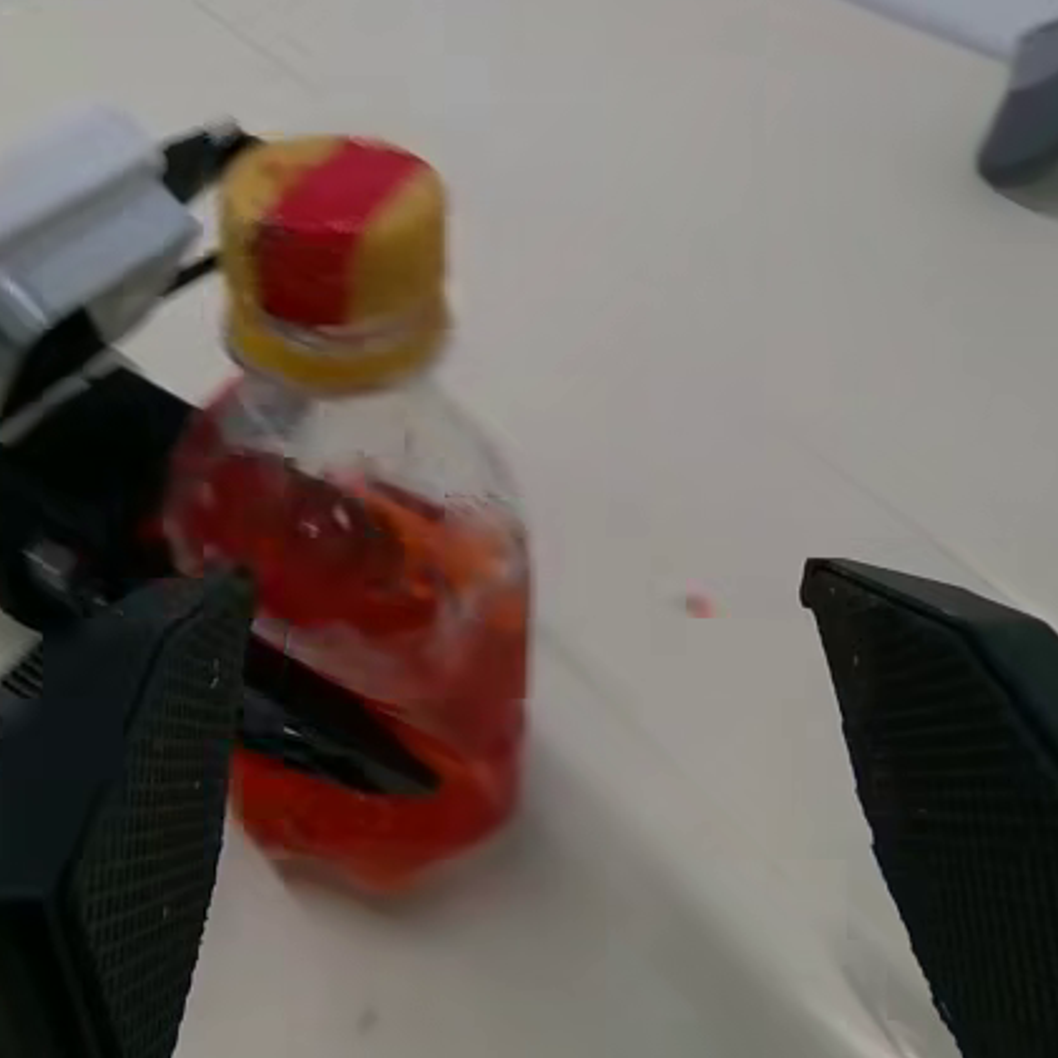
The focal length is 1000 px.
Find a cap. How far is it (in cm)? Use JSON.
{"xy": [330, 219], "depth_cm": 12.5}
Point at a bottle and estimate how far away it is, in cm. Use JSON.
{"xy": [330, 473], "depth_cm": 15.3}
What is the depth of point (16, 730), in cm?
6.9
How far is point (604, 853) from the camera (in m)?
0.254
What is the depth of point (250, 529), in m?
0.158
